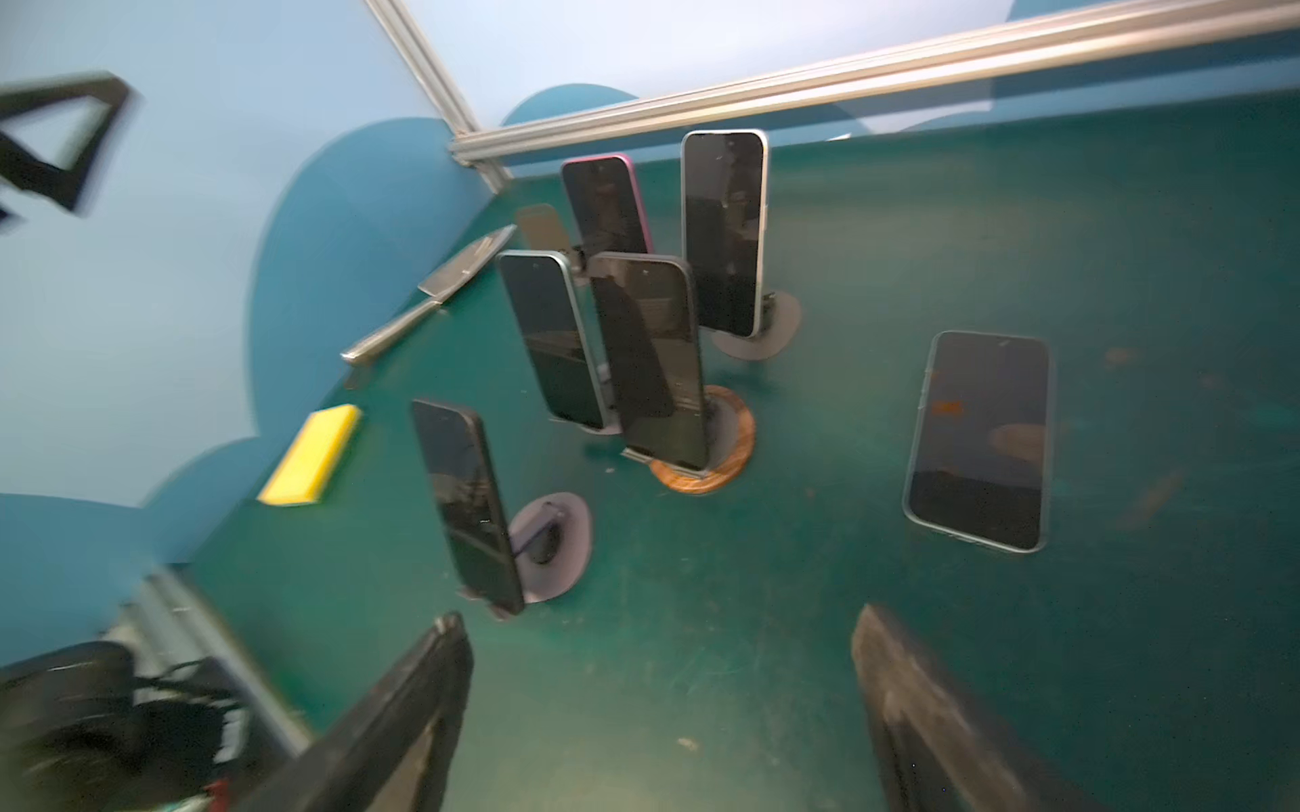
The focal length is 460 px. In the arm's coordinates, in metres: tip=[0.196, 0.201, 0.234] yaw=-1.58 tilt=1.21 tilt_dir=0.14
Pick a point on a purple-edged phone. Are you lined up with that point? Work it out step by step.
Purple-edged phone: pixel (602, 190)
Spot straight below the gripper: (796, 731)
Error right in the picture ≈ -0.068 m
Error up in the picture ≈ 0.334 m
Picture right, in the arm's axes = (cos(yaw), sin(yaw)) = (cos(-1.58), sin(-1.58)) = (-0.009, -1.000)
Picture up, in the arm's axes = (-sin(yaw), cos(yaw)) = (1.000, -0.009)
Move = error right × picture right + error up × picture up = -0.068 × (-0.009, -1.000) + 0.334 × (1.000, -0.009) = (0.335, 0.065) m
Goal = tip + move = (0.196, 0.201) + (0.335, 0.065) = (0.531, 0.266) m
Length of the move = √(0.335² + 0.065²) = 0.341 m
Lined up (within 0.02 m)? 0.341 ≥ 0.02, so no
